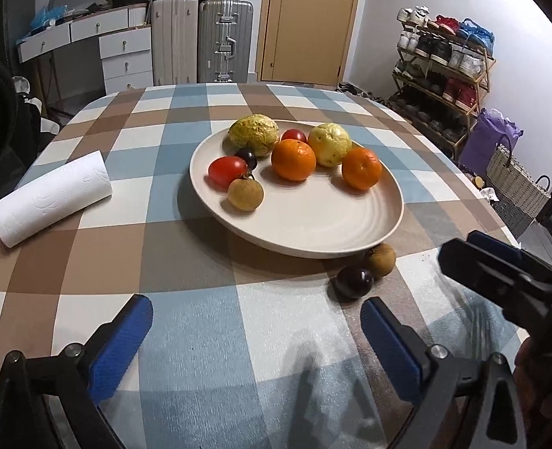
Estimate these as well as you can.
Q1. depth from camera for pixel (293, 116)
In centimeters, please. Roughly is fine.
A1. 39 cm

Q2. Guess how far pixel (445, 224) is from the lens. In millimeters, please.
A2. 255 mm

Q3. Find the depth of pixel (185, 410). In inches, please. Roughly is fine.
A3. 4 in

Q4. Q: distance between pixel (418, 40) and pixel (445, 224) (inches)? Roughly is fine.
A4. 76 in

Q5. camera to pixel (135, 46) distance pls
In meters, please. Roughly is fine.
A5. 1.20 m

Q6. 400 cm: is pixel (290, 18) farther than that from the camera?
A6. No

